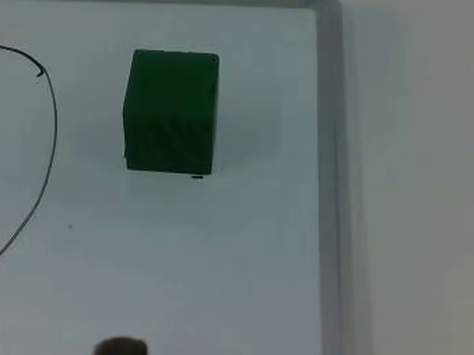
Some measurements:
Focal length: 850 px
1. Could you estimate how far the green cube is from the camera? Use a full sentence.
The z-distance from the camera to the green cube is 46.1 centimetres.
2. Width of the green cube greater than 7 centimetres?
no
